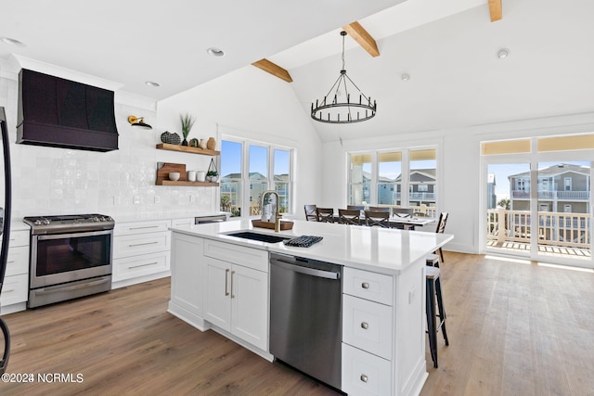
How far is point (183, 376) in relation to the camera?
2.00 metres

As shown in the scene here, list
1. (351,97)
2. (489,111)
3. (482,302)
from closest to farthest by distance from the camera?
1. (482,302)
2. (489,111)
3. (351,97)

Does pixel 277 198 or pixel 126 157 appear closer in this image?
pixel 277 198

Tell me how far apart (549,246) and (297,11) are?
618 cm

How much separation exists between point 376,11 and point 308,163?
5.57 m

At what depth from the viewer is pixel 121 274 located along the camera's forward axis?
3.71 meters

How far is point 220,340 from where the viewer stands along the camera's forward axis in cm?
248

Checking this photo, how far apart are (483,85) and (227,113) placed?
15.6 feet

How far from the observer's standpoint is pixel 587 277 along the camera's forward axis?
4.38 m

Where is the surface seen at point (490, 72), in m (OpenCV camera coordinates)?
(3.33, -2.16, 4.93)

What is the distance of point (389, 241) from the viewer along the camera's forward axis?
7.43ft

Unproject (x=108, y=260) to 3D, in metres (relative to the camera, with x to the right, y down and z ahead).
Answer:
(-2.36, 0.78, 3.57)

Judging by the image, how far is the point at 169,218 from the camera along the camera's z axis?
409 centimetres

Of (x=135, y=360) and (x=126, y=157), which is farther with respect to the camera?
(x=126, y=157)

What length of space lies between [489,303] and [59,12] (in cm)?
502

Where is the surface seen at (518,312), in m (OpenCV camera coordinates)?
(2.38, 1.24, 3.08)

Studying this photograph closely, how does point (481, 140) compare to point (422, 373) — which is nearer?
point (422, 373)

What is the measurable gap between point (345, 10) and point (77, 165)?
147 inches

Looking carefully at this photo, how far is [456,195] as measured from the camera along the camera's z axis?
6145 millimetres

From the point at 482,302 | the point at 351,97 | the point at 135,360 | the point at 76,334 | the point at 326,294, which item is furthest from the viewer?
the point at 351,97

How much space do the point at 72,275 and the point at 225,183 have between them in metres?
2.93

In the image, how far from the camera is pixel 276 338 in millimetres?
2092

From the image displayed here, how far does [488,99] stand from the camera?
17.6ft
